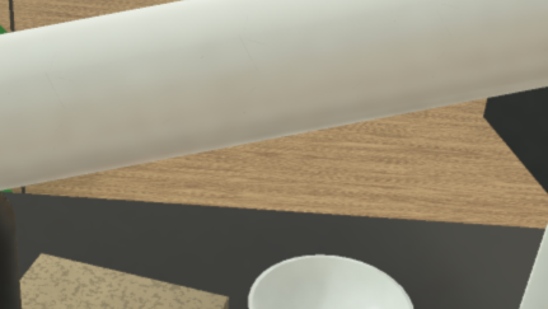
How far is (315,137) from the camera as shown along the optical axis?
256.3 centimetres

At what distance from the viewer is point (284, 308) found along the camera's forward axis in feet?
2.566

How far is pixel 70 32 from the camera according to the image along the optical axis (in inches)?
11.12

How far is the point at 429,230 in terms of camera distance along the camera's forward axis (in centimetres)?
90.6

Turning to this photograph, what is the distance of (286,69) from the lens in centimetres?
27.5

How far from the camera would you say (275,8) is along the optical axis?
0.278 metres

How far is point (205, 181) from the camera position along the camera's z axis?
234.8 cm
